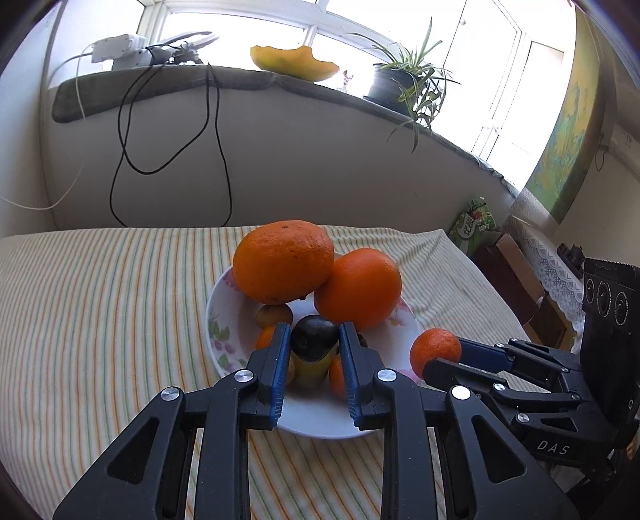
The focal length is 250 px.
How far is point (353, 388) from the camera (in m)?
0.08
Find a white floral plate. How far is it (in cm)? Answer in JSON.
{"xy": [316, 414], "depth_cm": 13.4}
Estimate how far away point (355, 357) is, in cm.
9.2
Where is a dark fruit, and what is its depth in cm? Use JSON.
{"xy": [314, 335], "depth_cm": 11.0}
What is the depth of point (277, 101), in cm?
34.4
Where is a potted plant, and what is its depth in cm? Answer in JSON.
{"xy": [410, 85], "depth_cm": 35.9}
